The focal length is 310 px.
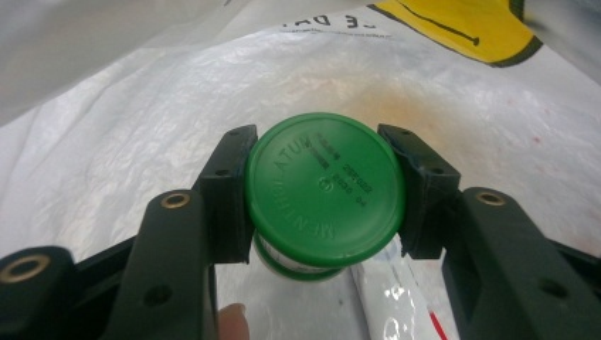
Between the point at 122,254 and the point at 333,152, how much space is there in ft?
0.198

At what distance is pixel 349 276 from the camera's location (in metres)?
0.143

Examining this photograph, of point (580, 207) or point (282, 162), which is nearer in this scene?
point (282, 162)

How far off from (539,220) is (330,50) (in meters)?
0.180

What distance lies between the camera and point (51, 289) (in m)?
0.052

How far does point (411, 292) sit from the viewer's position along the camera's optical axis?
13.1cm

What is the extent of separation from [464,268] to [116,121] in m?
0.194

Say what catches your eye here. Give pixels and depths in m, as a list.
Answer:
- green-lidded jar (325, 190): 0.086 m

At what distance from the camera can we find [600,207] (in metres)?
0.176

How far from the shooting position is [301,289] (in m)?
0.138

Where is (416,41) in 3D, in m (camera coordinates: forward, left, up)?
(0.267, -0.102, 0.112)

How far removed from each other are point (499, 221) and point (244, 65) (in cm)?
19.7

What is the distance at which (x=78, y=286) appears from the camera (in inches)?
2.40

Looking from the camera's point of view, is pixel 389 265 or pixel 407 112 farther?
pixel 407 112

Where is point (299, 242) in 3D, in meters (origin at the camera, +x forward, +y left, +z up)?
(0.079, 0.000, -0.019)

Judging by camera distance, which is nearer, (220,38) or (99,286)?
(99,286)

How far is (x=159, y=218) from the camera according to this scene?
2.70 inches

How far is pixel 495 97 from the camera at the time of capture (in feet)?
0.757
